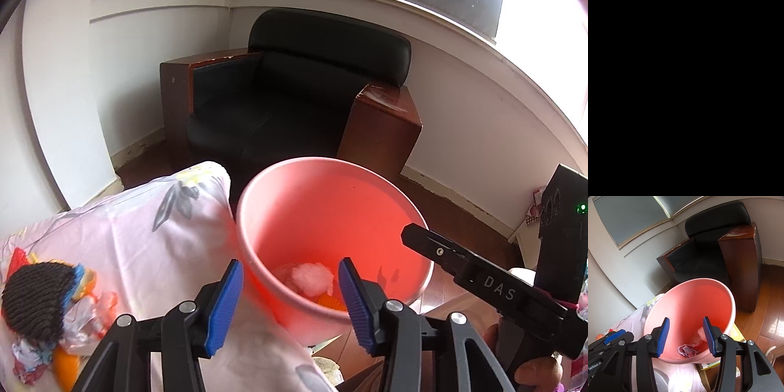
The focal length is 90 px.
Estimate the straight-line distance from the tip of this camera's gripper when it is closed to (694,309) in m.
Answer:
0.198

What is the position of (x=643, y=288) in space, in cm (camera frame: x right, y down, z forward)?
(-49.6, -6.9, 99.5)

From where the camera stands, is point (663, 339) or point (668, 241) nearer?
point (663, 339)

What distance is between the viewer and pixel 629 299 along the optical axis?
914 mm

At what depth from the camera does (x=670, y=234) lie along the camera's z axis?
4.126ft

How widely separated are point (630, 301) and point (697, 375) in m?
0.983

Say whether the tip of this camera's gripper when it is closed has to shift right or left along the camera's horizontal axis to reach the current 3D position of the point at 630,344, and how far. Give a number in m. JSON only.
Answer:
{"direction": "left", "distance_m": 0.054}

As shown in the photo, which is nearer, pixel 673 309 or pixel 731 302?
pixel 731 302

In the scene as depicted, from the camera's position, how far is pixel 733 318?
0.126m

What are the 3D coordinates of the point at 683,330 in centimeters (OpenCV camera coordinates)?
(-1.0, 13.9, 33.4)

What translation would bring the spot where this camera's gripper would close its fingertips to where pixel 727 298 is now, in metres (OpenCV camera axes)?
(0.085, -0.030, 0.051)

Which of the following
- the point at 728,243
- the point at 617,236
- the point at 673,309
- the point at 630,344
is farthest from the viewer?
the point at 617,236

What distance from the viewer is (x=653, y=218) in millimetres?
1002

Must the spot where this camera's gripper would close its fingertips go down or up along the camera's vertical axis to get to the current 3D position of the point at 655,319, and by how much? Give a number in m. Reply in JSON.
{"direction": "down", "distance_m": 0.035}

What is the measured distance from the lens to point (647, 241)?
1072 millimetres

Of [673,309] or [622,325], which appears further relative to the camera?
[622,325]

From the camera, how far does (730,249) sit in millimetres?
359

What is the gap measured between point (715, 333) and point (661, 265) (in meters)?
0.963

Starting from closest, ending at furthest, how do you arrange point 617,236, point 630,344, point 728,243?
point 630,344 < point 728,243 < point 617,236

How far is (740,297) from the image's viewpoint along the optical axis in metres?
0.545

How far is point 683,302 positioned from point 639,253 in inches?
44.62

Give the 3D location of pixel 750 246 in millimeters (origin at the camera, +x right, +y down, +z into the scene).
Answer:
(268, -197, 277)

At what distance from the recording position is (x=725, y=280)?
0.487 meters

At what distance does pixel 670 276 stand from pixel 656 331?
3.112ft

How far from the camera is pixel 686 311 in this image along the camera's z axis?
0.325 meters

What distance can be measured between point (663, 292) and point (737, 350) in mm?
1381

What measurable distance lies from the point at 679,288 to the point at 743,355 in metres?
0.249
